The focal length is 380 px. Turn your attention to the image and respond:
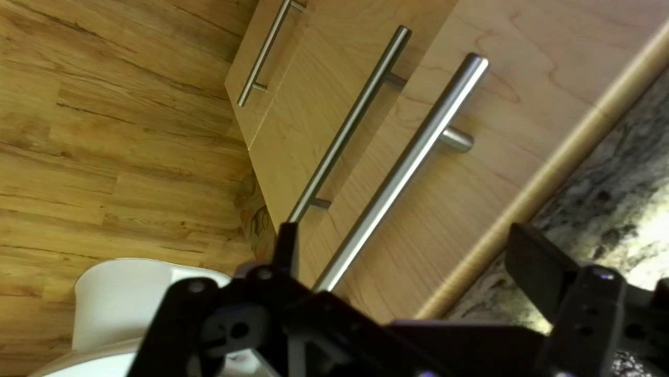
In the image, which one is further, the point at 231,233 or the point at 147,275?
the point at 231,233

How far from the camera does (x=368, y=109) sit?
33.5 cm

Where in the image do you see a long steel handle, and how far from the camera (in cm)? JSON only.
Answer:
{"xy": [402, 171], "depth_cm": 22.1}

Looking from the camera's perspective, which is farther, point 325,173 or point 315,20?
point 315,20

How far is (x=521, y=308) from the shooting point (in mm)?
181

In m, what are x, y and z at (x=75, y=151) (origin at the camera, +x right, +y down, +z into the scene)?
(-0.590, -0.089, 0.874)

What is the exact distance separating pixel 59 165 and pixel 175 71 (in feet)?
1.139

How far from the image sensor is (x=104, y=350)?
831mm

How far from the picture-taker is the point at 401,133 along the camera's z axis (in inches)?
10.30

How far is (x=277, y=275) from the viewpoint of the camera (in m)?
0.114

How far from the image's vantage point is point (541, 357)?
0.075 meters

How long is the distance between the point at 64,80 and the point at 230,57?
338mm

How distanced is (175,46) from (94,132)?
0.885 feet

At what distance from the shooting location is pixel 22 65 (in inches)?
29.59

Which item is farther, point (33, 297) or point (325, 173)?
point (33, 297)

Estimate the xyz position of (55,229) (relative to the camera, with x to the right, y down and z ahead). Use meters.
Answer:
(-0.698, 0.099, 0.962)

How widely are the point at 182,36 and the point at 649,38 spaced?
2.764 feet

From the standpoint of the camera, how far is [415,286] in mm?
225
